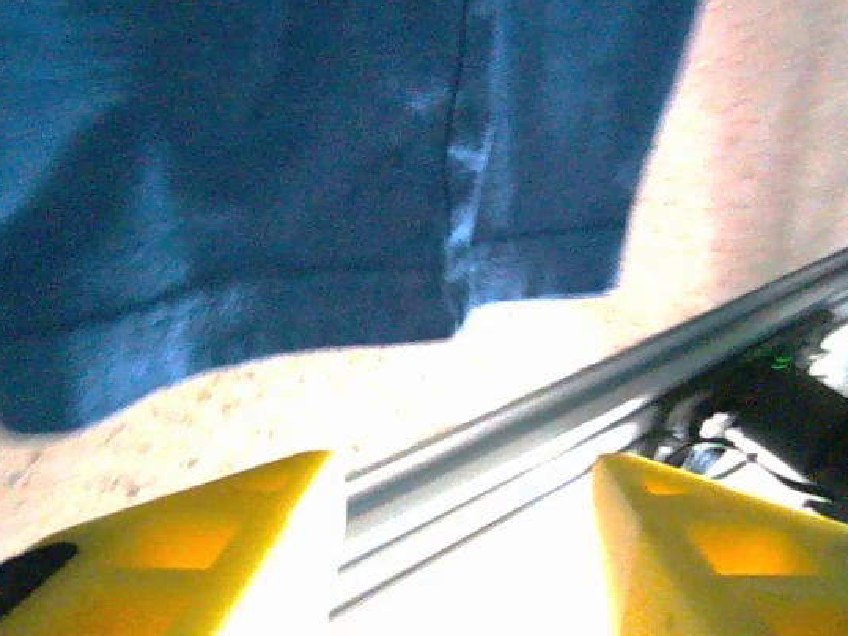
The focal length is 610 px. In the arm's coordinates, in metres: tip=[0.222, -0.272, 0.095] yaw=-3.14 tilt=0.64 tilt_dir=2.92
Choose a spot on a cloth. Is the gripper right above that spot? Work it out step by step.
Cloth: at (269, 117)
Spot straight below the gripper: (259, 232)
Gap right in the picture ≈ 0.008 m
Gap up in the picture ≈ 0.028 m
Picture right, in the arm's axes = (cos(yaw), sin(yaw)) = (cos(-3.14), sin(-3.14)) = (-1.000, -0.002)
Picture up, in the arm's axes = (-sin(yaw), cos(yaw)) = (0.002, -1.000)
Move = gap right · picture right + gap up · picture up = 0.008 · (-1.000, -0.002) + 0.028 · (0.002, -1.000) = (-0.008, -0.028) m
Goal = tip + move = (0.222, -0.272) + (-0.008, -0.028) = (0.214, -0.300) m
Length of the move = √((-0.008)² + (-0.028)²) = 0.029 m
Lined up (within 0.02 m)? 0.029 ≥ 0.02, so no
